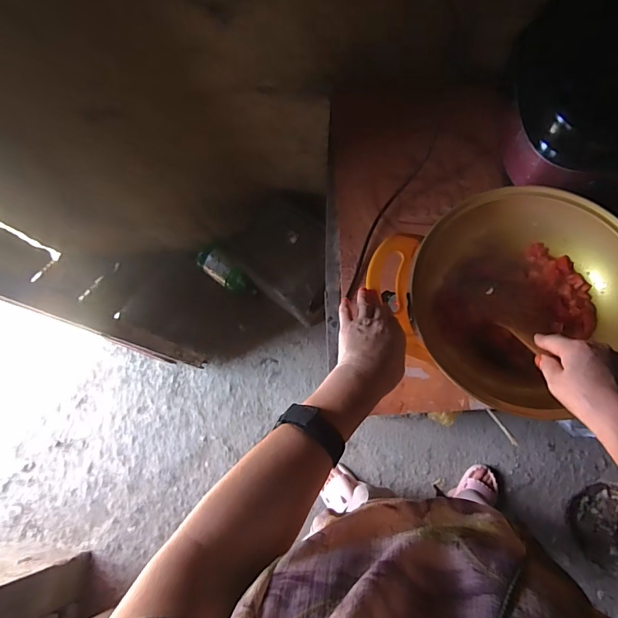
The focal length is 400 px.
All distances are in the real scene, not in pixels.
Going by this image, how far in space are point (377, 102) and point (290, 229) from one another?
1.535ft

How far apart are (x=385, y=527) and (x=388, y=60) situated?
761 mm

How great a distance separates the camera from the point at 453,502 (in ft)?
1.219

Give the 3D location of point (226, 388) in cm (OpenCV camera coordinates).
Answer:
(-28.0, 28.5, 148.0)

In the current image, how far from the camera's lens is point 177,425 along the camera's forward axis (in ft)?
4.868

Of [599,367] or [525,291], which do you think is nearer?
[599,367]

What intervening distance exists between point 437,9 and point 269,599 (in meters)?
0.846

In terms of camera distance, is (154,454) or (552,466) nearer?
(552,466)

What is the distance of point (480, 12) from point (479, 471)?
3.864 ft

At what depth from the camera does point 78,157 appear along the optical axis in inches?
53.55

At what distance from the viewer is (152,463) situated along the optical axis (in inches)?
57.79

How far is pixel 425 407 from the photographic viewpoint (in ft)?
2.038

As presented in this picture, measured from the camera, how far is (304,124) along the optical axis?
97.3 centimetres

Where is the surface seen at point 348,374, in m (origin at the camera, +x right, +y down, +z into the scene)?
(0.043, 0.067, 0.412)

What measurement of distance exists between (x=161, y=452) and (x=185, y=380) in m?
0.257

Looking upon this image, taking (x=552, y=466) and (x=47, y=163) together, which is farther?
(x=47, y=163)

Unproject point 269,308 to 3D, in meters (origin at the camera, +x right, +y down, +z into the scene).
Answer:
(-0.127, 0.001, 1.476)

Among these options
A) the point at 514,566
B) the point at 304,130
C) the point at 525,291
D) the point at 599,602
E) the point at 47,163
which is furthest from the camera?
the point at 47,163

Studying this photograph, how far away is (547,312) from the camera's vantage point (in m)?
0.582

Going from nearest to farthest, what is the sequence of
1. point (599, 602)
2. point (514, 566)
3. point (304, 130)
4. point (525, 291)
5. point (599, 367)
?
point (514, 566), point (599, 367), point (525, 291), point (304, 130), point (599, 602)

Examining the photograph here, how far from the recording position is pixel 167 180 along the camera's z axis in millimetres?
1324

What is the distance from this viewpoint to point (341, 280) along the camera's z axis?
28.35 inches

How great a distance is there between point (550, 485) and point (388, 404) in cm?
96.0
